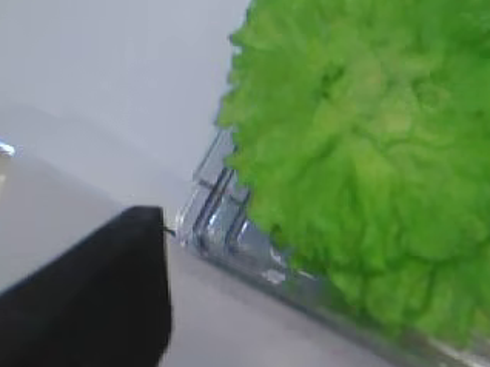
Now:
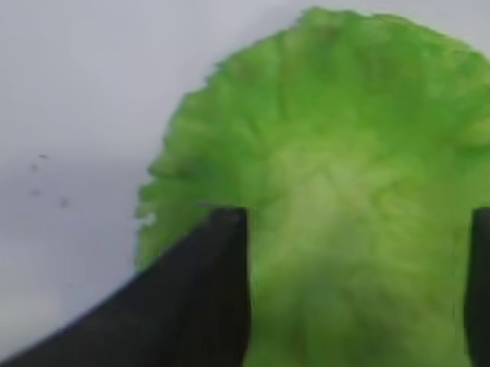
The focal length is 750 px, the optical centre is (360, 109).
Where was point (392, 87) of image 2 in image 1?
out of view
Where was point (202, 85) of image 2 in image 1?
out of view
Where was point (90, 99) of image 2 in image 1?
out of view
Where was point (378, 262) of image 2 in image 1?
out of view
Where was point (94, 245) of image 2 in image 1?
out of view
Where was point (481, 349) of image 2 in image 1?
on the gripper
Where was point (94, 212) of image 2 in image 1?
out of view
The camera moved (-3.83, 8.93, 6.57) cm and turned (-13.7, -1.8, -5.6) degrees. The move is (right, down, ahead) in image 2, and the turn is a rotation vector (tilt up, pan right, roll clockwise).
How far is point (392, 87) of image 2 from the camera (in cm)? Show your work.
Match in image 1: out of view, so can't triangulate
Estimated depth ≈ 20.9 cm
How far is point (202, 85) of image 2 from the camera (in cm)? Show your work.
Match in image 1: out of view, so can't triangulate
Estimated depth ≈ 23.6 cm
